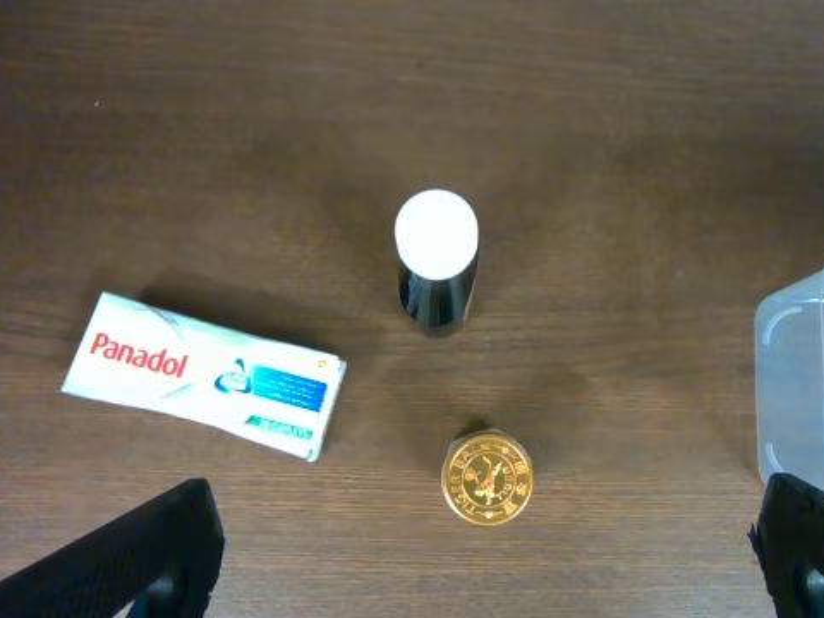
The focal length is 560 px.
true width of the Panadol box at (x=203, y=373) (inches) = 2
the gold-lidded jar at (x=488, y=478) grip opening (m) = 0.04
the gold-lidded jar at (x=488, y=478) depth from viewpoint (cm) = 24
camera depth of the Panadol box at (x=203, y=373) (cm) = 26
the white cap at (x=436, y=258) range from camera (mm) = 203
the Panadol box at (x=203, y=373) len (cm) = 12
